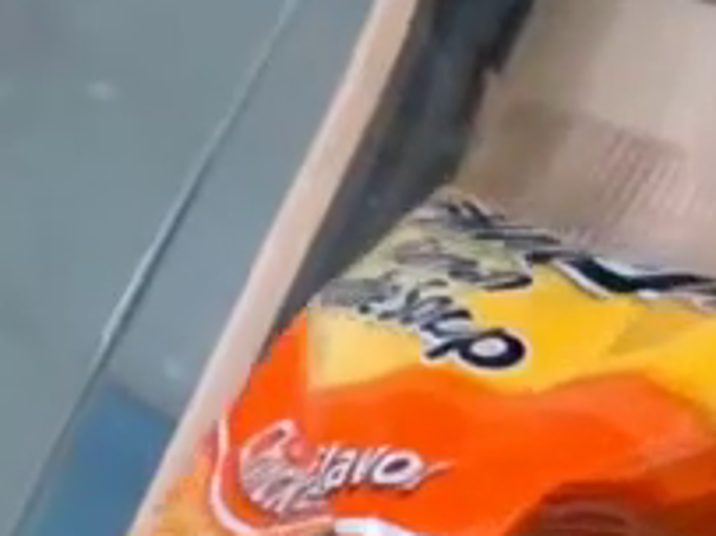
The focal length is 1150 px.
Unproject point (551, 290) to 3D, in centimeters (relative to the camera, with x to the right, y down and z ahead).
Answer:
(1.9, 0.3, 11.5)

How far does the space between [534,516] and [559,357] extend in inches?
0.75

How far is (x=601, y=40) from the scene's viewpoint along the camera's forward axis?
292 mm

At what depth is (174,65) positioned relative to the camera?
4.667 ft

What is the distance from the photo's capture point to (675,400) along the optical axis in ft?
0.309

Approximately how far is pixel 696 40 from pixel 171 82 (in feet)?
3.896

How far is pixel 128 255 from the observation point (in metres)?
1.367

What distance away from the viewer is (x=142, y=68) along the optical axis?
1437mm

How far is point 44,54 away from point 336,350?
1.465 metres

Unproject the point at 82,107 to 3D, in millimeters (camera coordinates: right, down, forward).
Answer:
(-351, -201, 1453)

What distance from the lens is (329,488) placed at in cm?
10.1

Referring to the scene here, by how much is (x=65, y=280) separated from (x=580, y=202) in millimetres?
1179

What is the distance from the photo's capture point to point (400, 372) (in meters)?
0.111

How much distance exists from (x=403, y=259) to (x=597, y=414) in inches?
1.64

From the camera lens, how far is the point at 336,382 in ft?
0.376

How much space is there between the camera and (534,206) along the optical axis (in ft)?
0.933

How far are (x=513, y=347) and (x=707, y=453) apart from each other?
0.88 inches

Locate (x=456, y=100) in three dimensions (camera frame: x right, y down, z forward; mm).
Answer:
(24, -41, 293)
